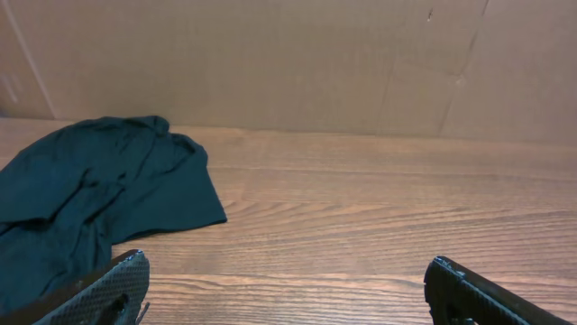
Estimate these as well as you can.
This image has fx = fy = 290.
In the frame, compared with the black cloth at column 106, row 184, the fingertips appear lower.
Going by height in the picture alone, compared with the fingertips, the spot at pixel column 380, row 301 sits lower.
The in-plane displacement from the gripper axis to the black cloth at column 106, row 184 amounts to 9.3 inches left and 4.7 inches down.
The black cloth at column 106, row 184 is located 14.5 inches from the end effector's fingertips.
